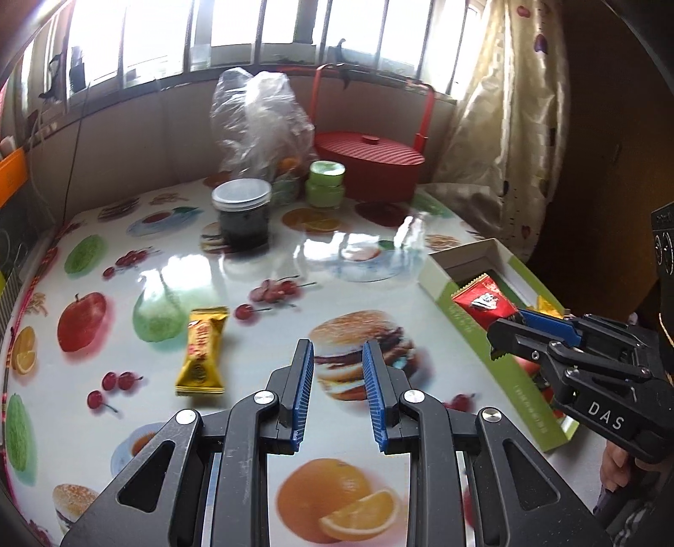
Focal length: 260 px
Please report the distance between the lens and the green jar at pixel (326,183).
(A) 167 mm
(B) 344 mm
B
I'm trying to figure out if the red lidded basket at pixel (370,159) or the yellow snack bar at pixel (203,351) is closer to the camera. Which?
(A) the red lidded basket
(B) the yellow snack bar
B
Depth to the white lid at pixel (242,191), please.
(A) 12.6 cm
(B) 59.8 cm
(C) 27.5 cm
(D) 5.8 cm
C
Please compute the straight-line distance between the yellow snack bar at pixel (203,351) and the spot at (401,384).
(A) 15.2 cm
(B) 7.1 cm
A
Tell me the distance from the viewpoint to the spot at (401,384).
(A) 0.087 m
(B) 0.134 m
A
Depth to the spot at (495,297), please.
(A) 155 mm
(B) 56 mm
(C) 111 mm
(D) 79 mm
A
